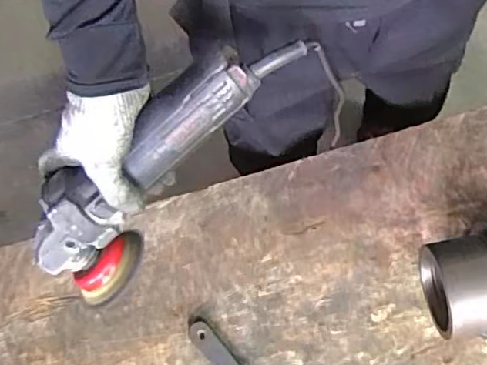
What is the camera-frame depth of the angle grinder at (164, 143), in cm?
53.0
